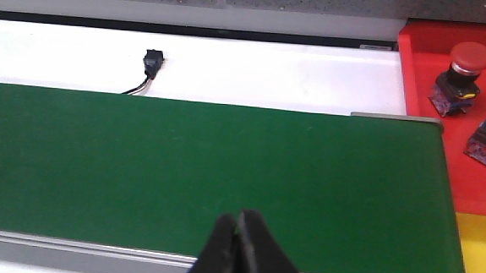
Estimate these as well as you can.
how far in front of the tool tip is the red button at <472, 57>, along the approach
No need to be exact. Tell me briefly.
Answer: Around 308 mm to go.
What is the lateral distance, with direction, from the gripper tips to the red button at <472, 57>? No need to be exact. Tell me briefly.
Answer: Estimate: 224 mm to the right.
